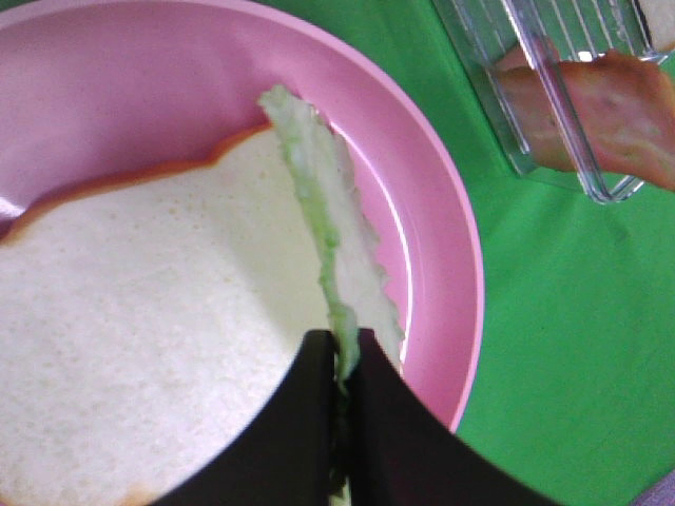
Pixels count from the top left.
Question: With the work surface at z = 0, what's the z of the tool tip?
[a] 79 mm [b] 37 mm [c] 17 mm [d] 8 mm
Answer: a

